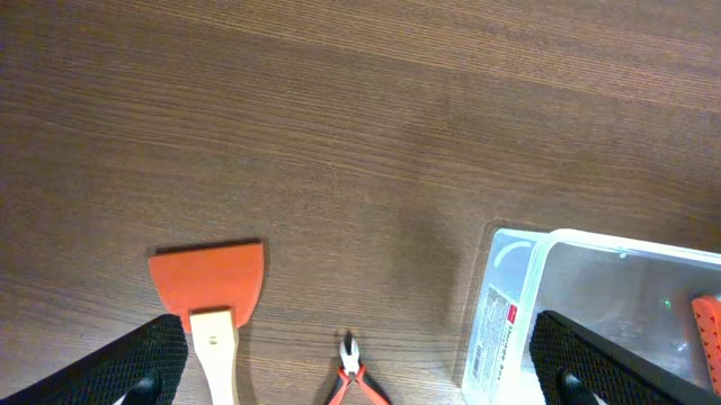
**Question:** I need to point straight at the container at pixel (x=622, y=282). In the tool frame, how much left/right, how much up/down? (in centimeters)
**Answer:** Right by 24.8 centimeters; down by 14.7 centimeters.

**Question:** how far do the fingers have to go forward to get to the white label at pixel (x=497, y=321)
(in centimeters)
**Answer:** 14.1 centimeters.

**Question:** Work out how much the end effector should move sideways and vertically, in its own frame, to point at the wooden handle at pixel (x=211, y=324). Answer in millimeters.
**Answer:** Left by 127 millimeters; down by 156 millimeters.

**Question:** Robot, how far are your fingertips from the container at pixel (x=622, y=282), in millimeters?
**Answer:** 354 millimeters.

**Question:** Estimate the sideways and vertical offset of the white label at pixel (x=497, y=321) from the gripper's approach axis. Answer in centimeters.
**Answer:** Right by 10.5 centimeters; down by 13.3 centimeters.

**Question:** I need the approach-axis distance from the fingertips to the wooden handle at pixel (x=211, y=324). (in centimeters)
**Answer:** 16.1 centimeters.

